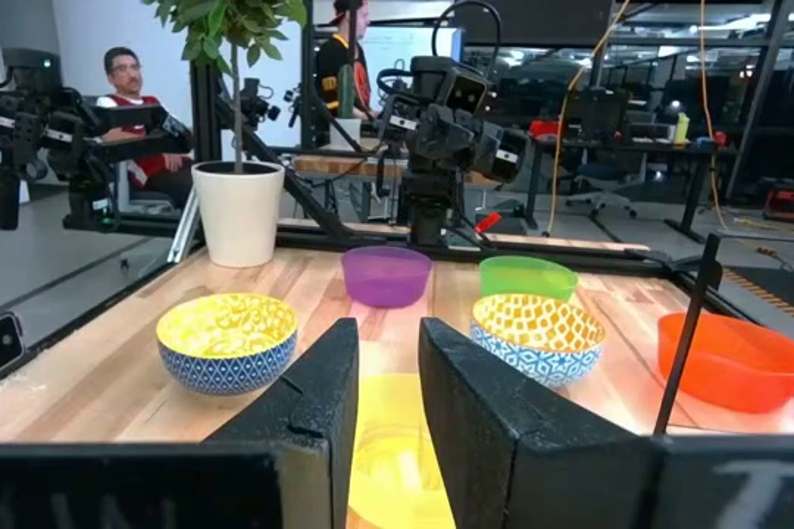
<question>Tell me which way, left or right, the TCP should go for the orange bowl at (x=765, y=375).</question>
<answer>right</answer>
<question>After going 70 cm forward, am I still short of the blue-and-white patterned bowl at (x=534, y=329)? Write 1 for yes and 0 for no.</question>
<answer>0</answer>
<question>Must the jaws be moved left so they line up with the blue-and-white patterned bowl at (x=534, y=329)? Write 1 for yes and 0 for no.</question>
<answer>0</answer>
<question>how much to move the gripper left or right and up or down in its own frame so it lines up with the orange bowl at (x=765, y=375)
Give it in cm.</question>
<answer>32.9 right, then 16.3 down</answer>
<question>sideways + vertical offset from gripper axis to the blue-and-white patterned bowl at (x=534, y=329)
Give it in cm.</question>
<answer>17.9 right, then 17.8 down</answer>
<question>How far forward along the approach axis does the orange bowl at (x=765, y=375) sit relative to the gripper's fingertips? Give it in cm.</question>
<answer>23.9</answer>
